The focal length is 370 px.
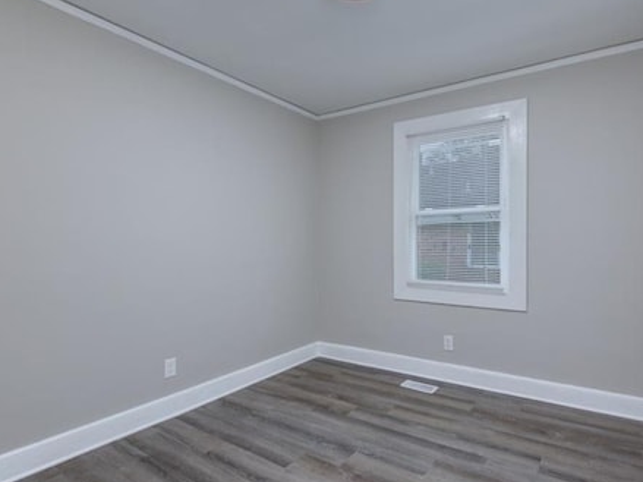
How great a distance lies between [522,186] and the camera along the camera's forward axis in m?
2.64

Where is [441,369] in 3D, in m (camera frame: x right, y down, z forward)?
(1.06, 1.12, 3.03)

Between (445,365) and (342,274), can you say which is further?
(342,274)

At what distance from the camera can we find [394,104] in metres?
3.40

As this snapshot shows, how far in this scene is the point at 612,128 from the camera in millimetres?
2286

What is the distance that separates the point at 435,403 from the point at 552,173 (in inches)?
75.8

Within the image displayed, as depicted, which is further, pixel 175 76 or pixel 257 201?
pixel 257 201

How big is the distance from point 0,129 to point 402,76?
252 cm

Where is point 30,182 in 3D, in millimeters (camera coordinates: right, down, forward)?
(-1500, -303, 2197)

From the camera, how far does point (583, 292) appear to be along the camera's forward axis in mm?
2364

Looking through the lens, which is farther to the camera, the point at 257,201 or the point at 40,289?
the point at 257,201

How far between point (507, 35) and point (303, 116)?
2082 mm

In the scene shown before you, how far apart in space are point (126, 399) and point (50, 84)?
1.90 m

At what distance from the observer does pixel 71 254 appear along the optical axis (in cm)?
232

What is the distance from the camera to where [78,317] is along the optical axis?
2.34 meters

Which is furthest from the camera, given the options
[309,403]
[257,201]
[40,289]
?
[257,201]

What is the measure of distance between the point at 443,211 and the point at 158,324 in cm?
237

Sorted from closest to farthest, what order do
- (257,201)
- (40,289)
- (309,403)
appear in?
(40,289) → (309,403) → (257,201)

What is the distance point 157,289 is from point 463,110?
107 inches

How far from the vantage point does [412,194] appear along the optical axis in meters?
3.31

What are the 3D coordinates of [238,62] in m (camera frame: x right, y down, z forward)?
(-0.58, -1.32, 2.89)

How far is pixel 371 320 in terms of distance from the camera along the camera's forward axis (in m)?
3.52

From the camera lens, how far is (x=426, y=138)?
3243 mm
